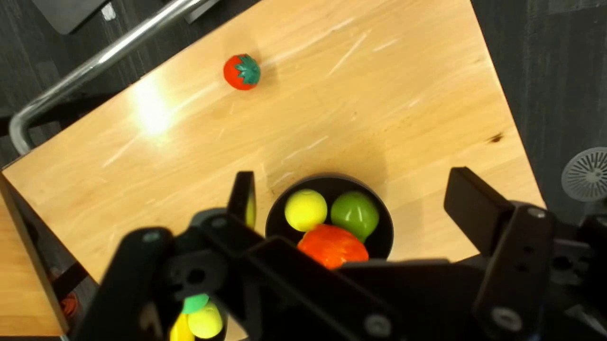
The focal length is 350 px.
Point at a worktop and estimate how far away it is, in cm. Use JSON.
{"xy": [403, 109], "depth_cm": 45.5}
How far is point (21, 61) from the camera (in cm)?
135.2
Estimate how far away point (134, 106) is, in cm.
50.3
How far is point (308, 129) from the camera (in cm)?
47.8
